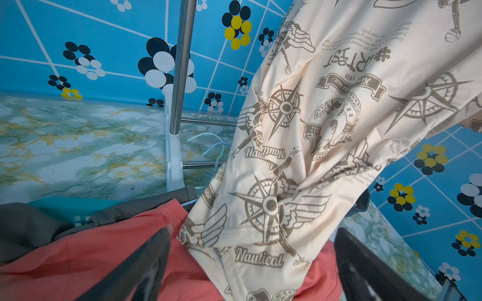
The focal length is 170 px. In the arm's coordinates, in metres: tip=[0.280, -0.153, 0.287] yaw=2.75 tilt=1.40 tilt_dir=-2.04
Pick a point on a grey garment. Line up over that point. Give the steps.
Grey garment: at (119, 212)
Spot straight below the gripper: below the picture
Error right in the picture ≈ -0.112 m
Error up in the picture ≈ 0.076 m
Picture right, in the arm's axes = (cos(yaw), sin(yaw)) = (cos(2.75), sin(2.75)) = (-0.924, 0.382)
Picture up, in the arm's axes = (-sin(yaw), cos(yaw)) = (-0.382, -0.924)
Move = error right × picture right + error up × picture up = -0.112 × (-0.924, 0.382) + 0.076 × (-0.382, -0.924) = (0.074, -0.113) m
Goal = tip + move = (0.280, -0.153) + (0.074, -0.113) = (0.354, -0.266) m
Distance to move = √(0.074² + (-0.113)²) = 0.135 m
Lined up before moving (within 0.02 m)? 0.135 ≥ 0.02, so no
